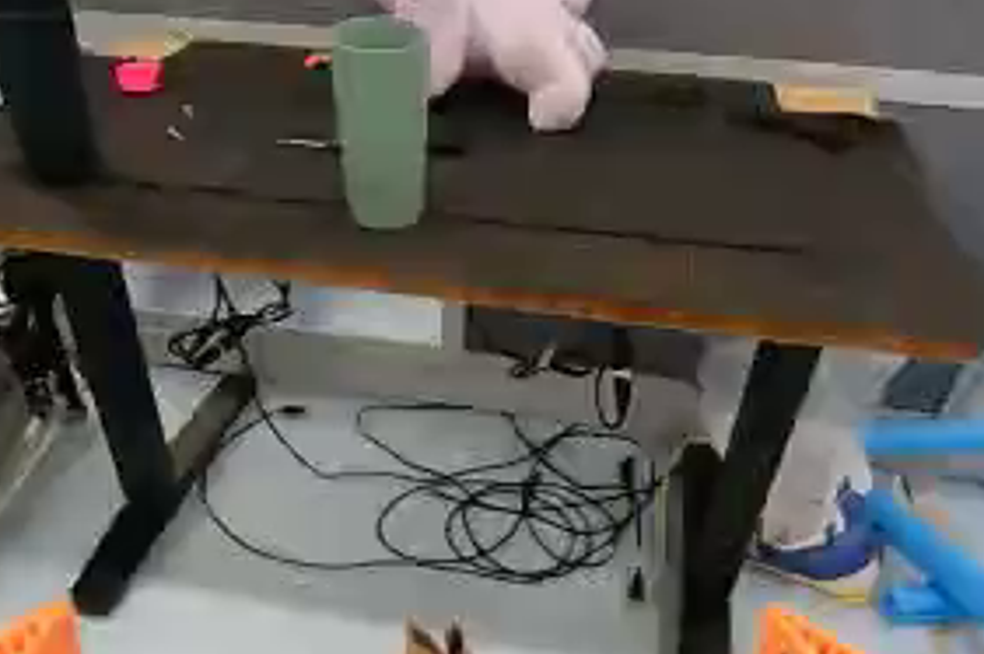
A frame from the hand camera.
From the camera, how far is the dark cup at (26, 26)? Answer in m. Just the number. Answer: 0.744
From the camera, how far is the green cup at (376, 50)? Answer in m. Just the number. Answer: 0.675
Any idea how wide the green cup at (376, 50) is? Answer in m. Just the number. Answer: 0.076
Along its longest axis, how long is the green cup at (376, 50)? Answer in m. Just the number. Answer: 0.178
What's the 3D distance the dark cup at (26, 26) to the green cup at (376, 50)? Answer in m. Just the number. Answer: 0.329
